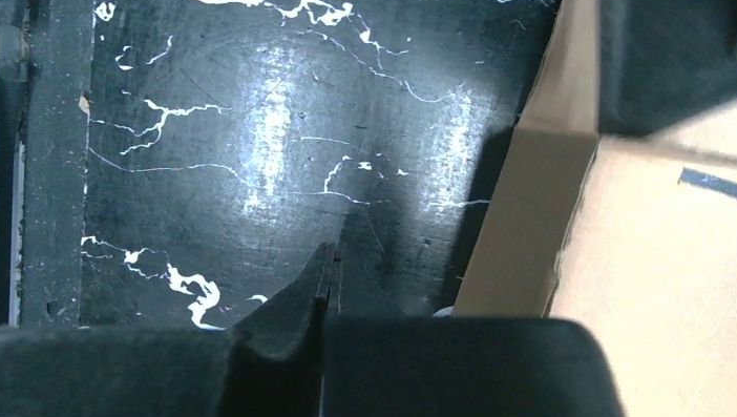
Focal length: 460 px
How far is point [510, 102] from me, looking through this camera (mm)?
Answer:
158 millimetres
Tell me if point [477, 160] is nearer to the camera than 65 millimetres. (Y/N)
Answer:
N
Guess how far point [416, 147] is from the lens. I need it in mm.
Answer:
162 millimetres
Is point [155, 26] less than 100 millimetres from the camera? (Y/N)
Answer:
N
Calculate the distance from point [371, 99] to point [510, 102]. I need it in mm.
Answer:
49 millimetres
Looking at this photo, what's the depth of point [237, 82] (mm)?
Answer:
159 millimetres
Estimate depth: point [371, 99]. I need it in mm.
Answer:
159 millimetres
